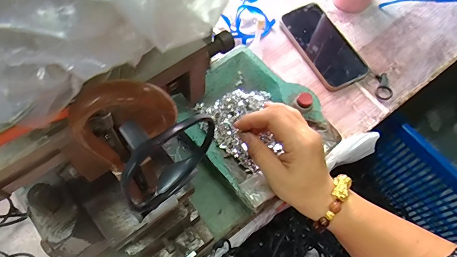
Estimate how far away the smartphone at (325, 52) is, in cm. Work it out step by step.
Edges: (292, 10), (351, 84)
Physical size across the line of sight ≈ 15.5 cm
Apparent size = √((351 − 292)² + (84 − 10)²) = 95 px
Focal length ≈ 320 px
Distance from the camera = focal length × physical size / apparent size = 320 × 15.5 / 95 = 52.2 cm
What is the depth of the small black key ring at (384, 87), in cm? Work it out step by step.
Edges: (383, 73), (383, 101)
Physical size across the line of sight ≈ 4.4 cm
Apparent size = 101 − 73 = 28 px
Distance from the camera = focal length × physical size / apparent size = 320 × 4.4 / 28 = 50.3 cm
